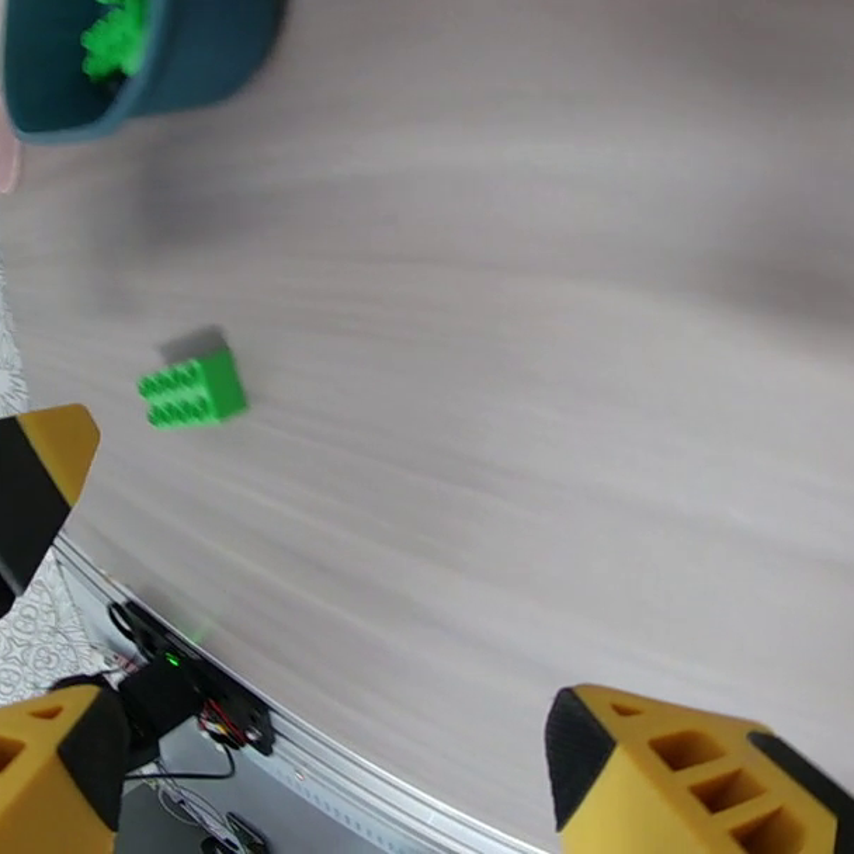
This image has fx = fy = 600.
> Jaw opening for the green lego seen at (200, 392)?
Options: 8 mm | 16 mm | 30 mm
30 mm
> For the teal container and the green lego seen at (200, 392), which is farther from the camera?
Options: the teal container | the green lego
the green lego
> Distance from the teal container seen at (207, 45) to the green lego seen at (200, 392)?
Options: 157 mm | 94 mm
157 mm
